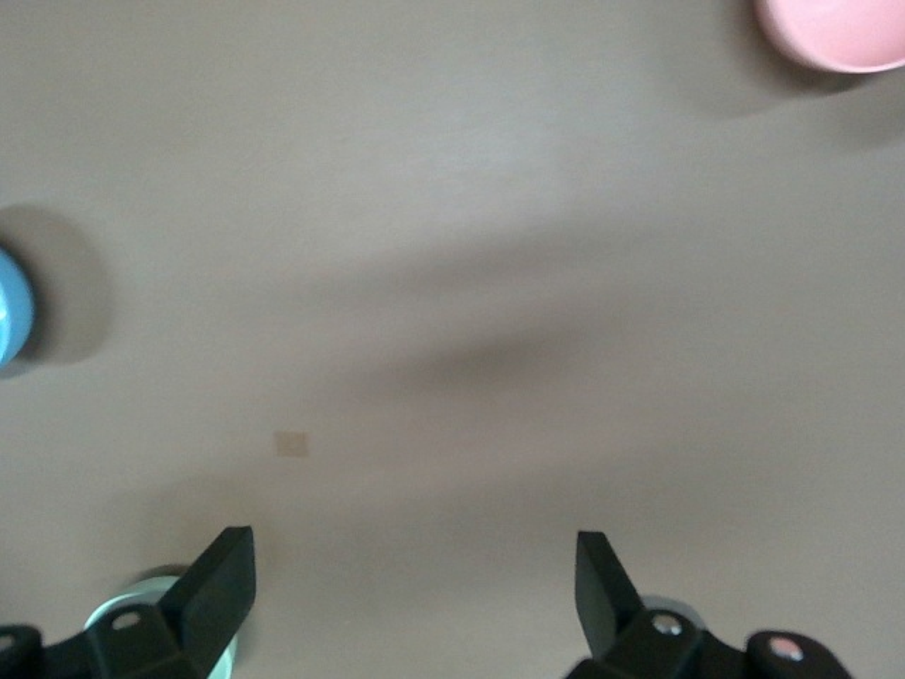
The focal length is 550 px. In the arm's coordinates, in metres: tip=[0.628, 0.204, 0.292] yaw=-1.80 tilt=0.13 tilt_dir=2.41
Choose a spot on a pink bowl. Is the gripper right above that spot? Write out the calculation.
Pink bowl: pixel (846, 36)
Spot straight below the gripper: (460, 333)
Gap right in the image ≈ 0.269 m
Gap up in the image ≈ 0.213 m
Image right, in the arm's axes = (cos(yaw), sin(yaw)) = (cos(-1.80), sin(-1.80)) = (-0.227, -0.974)
Image up, in the arm's axes = (-sin(yaw), cos(yaw)) = (0.974, -0.227)
Move = gap right × image right + gap up × image up = 0.269 × (-0.227, -0.974) + 0.213 × (0.974, -0.227) = (0.146, -0.310) m
New position = tip + move = (0.628, 0.204) + (0.146, -0.310) = (0.774, -0.106) m
Distance to move = √(0.146² + (-0.310)²) = 0.343 m
Lined up (within 0.02 m)? 0.343 ≥ 0.02, so no
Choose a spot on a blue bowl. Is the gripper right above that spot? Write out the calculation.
Blue bowl: pixel (17, 300)
Spot straight below the gripper: (460, 333)
Gap right in the image ≈ -0.347 m
Gap up in the image ≈ 0.034 m
Image right, in the arm's axes = (cos(yaw), sin(yaw)) = (cos(-1.80), sin(-1.80)) = (-0.227, -0.974)
Image up, in the arm's axes = (-sin(yaw), cos(yaw)) = (0.974, -0.227)
Move = gap right × image right + gap up × image up = -0.347 × (-0.227, -0.974) + 0.034 × (0.974, -0.227) = (0.112, 0.330) m
New position = tip + move = (0.628, 0.204) + (0.112, 0.330) = (0.740, 0.534) m
Distance to move = √(0.112² + 0.330²) = 0.348 m
Lined up (within 0.02 m)? 0.348 ≥ 0.02, so no
